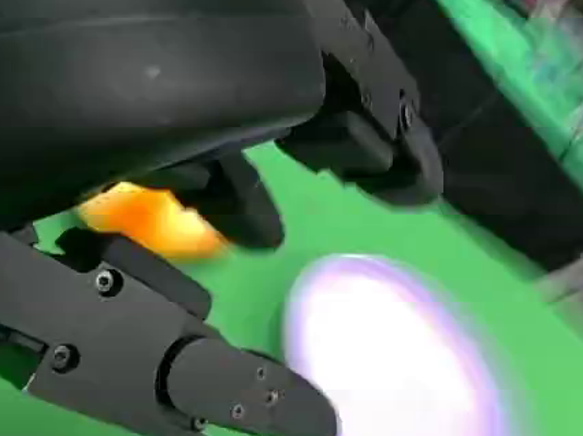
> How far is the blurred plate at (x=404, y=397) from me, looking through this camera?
0.351 metres
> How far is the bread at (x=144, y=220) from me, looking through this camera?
0.300 metres
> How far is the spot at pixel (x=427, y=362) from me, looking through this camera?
0.389 metres
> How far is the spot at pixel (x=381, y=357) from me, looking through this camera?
0.365 metres
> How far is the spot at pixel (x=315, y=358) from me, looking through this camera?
0.328 metres
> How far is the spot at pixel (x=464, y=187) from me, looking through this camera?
0.980 metres
